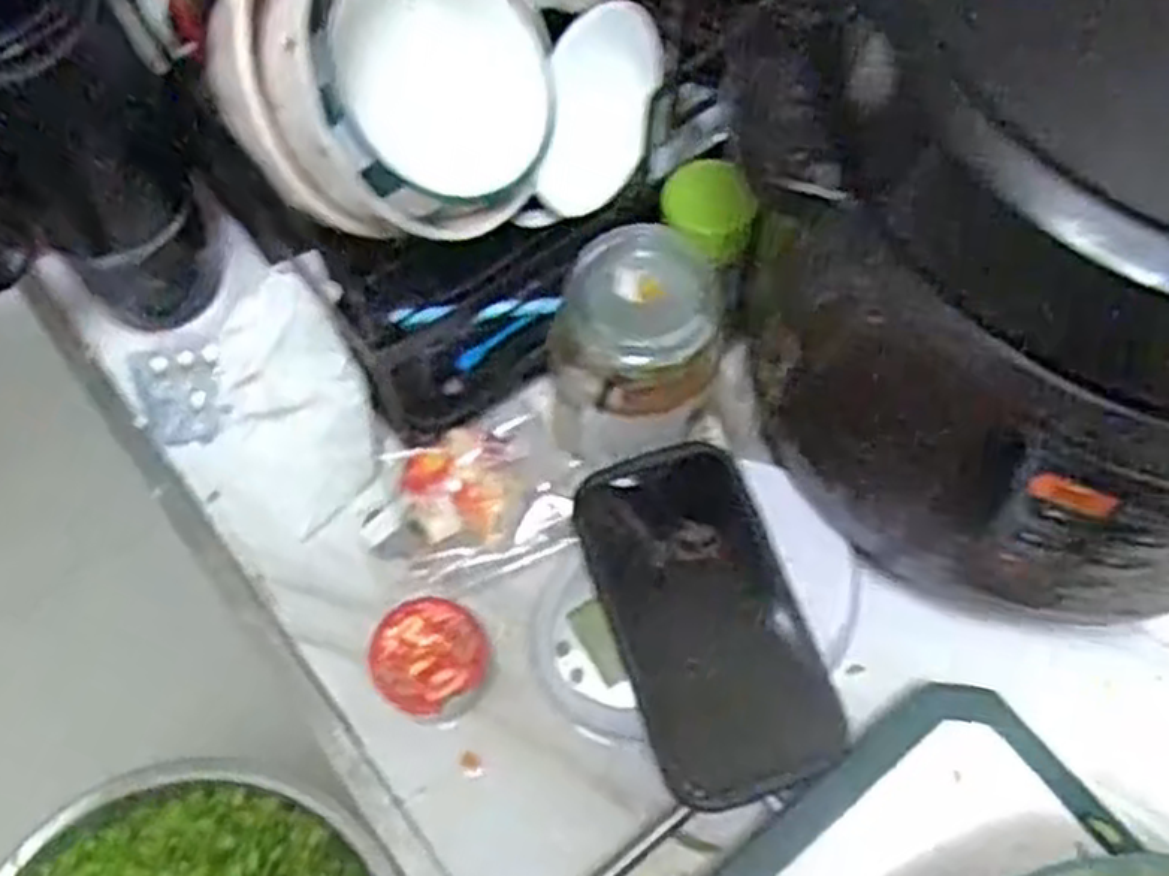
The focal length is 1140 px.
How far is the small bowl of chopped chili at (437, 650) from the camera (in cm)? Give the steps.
Edge pixels: (366, 658), (492, 658)
Physical size parallel to the image plane ≈ 5.8 cm
Apparent size = 492 − 366 = 126 px
Depth = focal length × physical size ÷ apparent size = 1140 × 5.8 ÷ 126 = 52.5 cm
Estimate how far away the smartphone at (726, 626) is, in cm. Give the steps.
Edge pixels: (639, 456), (772, 792)
Physical size parallel to the image plane ≈ 16.2 cm
Apparent size = √((772 − 639)² + (792 − 456)²) = 361 px
Depth = focal length × physical size ÷ apparent size = 1140 × 16.2 ÷ 361 = 51.2 cm
